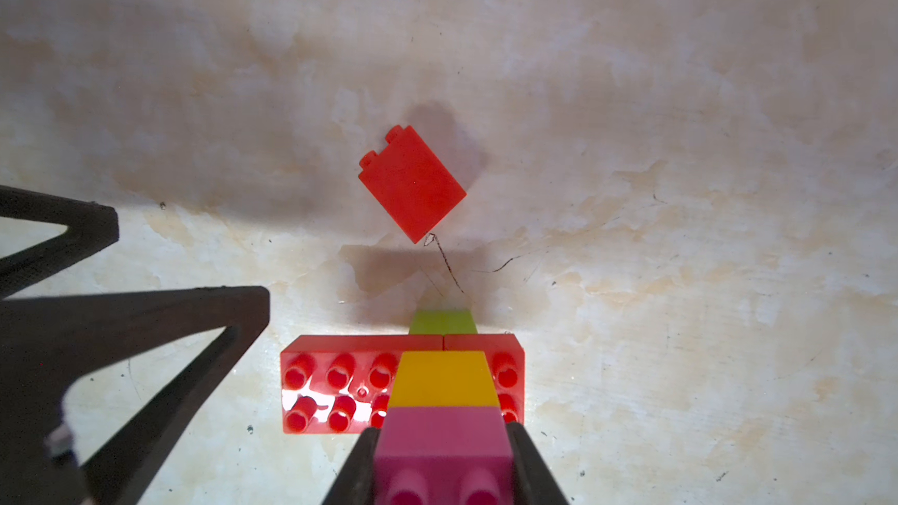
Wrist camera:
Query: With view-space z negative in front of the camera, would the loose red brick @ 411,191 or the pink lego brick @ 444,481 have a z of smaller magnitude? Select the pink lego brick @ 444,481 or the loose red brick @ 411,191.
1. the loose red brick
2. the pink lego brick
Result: 2.
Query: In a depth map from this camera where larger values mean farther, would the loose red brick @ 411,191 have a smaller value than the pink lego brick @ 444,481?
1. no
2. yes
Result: 1.
